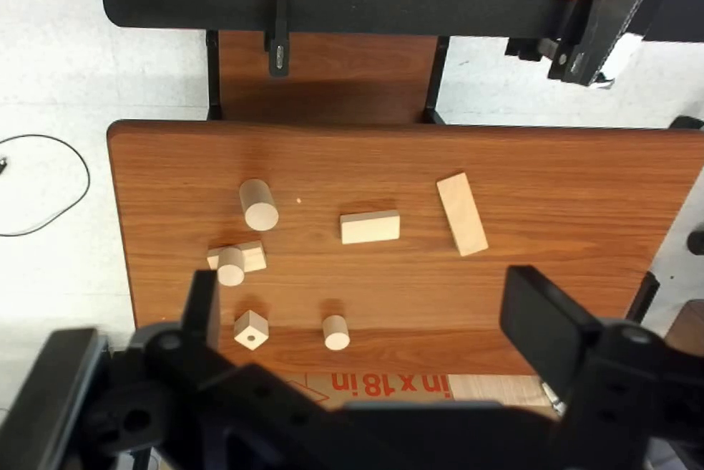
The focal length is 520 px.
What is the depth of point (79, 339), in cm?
11.1
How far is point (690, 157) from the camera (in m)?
0.532
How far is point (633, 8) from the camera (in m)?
0.422
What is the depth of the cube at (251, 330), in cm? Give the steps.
Physical size ≈ 4.3 cm
Edges: (236, 321), (266, 340)
Size in pixels = √((266 - 236)² + (340 - 321)²) = 36 px
Distance = focal length × physical size / size in pixels = 520 × 4.3 / 36 = 62.1 cm
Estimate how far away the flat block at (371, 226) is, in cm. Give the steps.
Physical size ≈ 6.1 cm
Edges: (341, 229), (399, 224)
Size in pixels = √((399 - 341)² + (229 - 224)²) = 58 px
Distance = focal length × physical size / size in pixels = 520 × 6.1 / 58 = 54.7 cm
